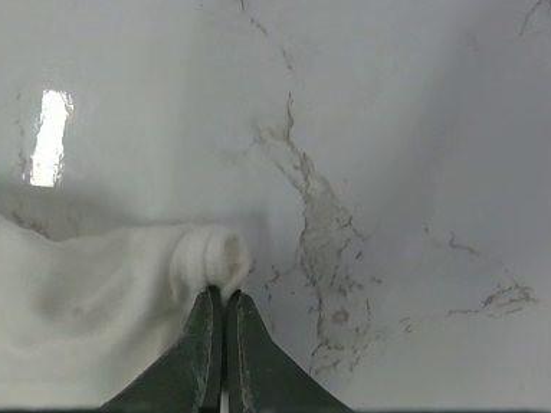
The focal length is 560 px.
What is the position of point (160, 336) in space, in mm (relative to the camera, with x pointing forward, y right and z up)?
(157, -33, -37)

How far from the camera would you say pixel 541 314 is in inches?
5.82

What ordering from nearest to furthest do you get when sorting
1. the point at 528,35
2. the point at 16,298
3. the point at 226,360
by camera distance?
the point at 226,360 → the point at 528,35 → the point at 16,298

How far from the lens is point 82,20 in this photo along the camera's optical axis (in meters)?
0.138

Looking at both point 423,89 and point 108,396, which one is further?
point 108,396

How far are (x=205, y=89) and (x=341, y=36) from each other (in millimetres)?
35

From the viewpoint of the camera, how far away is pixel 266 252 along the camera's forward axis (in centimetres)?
14.9

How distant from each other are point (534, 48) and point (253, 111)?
6.6cm

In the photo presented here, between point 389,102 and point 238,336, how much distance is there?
6.7cm

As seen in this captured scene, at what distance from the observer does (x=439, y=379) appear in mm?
154

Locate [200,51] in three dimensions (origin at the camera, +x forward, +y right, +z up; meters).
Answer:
(0.138, -0.019, 0.038)

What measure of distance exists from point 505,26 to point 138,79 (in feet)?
0.286

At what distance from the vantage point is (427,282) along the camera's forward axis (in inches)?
5.83

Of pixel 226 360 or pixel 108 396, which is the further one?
pixel 108 396

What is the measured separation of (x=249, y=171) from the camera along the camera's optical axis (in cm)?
14.5

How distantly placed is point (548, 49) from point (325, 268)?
73mm

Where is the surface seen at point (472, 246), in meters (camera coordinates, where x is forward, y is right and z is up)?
(0.145, 0.049, -0.010)

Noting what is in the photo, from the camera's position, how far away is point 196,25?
137 mm

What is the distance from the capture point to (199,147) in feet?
0.472

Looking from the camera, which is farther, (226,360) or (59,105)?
(59,105)

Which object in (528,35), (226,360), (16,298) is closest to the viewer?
(226,360)

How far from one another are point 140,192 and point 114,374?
0.056m

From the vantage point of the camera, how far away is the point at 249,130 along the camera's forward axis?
5.59 inches
